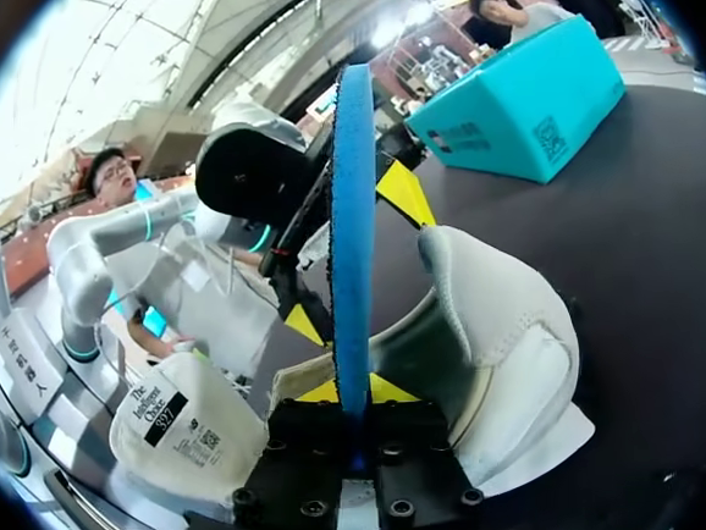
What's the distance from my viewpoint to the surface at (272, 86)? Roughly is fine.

approximately 522 centimetres

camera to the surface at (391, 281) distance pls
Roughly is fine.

approximately 36 centimetres

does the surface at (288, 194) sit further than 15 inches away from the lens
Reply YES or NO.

NO

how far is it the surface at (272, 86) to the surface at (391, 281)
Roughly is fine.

approximately 706 centimetres

